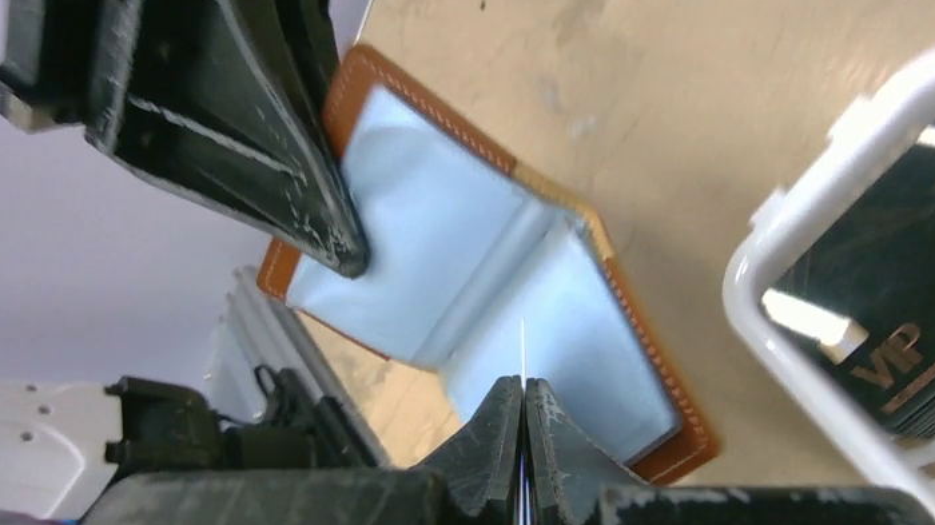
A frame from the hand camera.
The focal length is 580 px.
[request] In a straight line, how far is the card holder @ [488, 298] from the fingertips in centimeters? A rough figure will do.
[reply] The separation between the fingertips and the card holder @ [488, 298] measures 5 cm.
